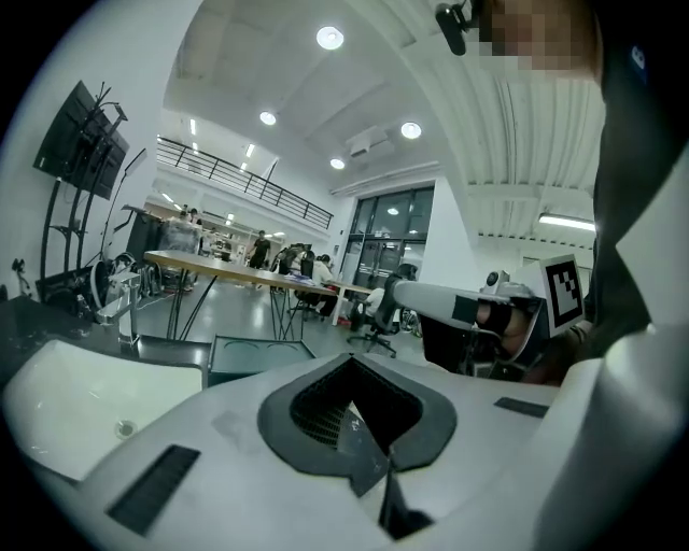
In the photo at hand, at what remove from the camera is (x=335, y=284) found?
264.8 centimetres

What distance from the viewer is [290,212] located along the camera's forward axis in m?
5.61

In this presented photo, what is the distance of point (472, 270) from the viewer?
126.54 inches

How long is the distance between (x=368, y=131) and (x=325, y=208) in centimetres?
371.9

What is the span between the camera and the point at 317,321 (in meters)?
2.72

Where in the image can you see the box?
(253, 352)

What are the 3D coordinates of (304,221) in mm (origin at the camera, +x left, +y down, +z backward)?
(1692, -2098, -6008)

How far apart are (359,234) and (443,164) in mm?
4848

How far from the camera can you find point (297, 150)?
521.2 cm

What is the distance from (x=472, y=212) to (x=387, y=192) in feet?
12.90

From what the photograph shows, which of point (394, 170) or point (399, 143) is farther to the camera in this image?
point (394, 170)

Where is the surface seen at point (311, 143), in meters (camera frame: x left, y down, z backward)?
(1.326, -4.837, -4.935)

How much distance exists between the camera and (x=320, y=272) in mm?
2641

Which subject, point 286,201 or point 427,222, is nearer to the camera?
point 427,222

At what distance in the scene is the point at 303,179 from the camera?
235.94 inches

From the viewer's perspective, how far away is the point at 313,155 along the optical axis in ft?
18.43

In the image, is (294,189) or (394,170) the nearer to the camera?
(394,170)

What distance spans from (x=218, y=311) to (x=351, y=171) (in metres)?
6.62
